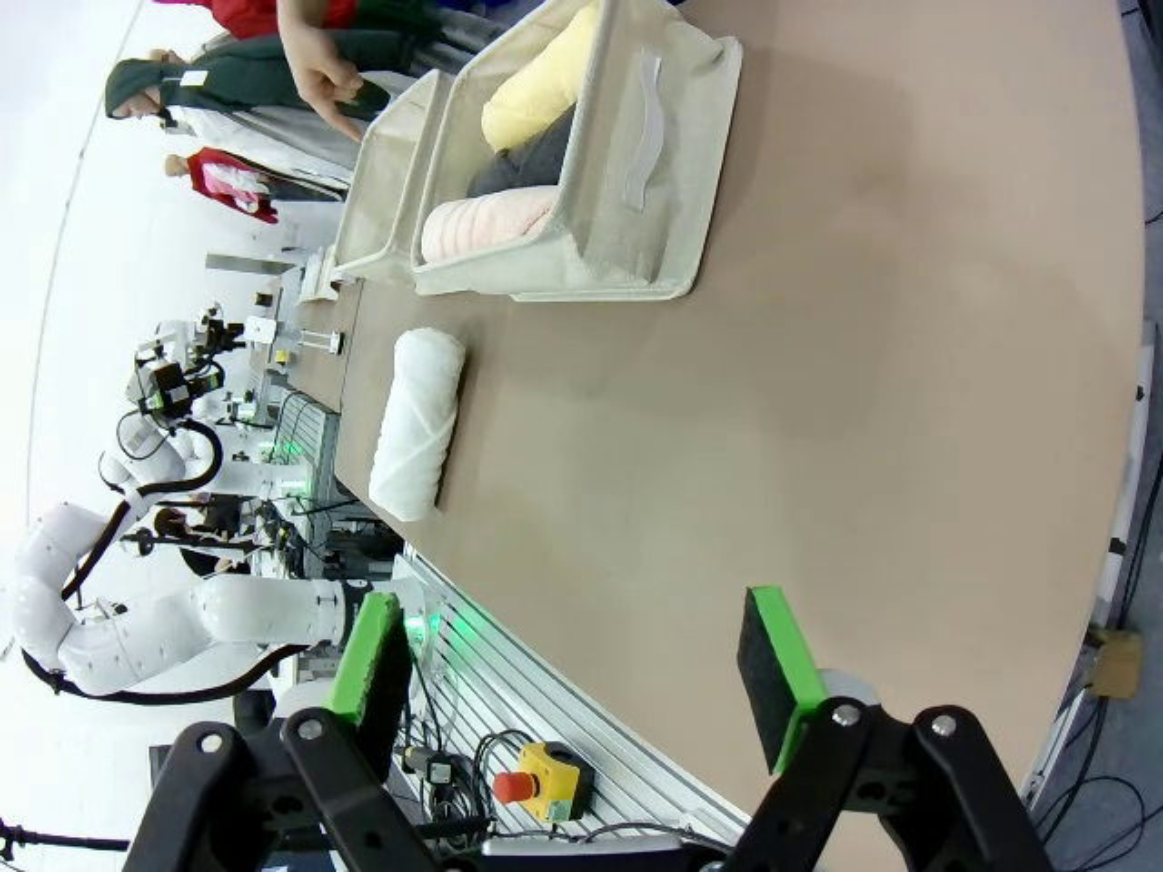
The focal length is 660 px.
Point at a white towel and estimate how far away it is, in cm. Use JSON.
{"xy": [420, 424], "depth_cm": 70.9}
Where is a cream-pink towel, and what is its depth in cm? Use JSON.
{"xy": [487, 222], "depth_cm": 49.7}
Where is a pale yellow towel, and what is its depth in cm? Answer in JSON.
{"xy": [536, 93], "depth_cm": 49.1}
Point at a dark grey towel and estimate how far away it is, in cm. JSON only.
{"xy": [511, 173], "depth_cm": 53.5}
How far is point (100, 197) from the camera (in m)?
3.67
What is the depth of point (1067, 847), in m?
0.80
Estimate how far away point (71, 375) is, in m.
3.64
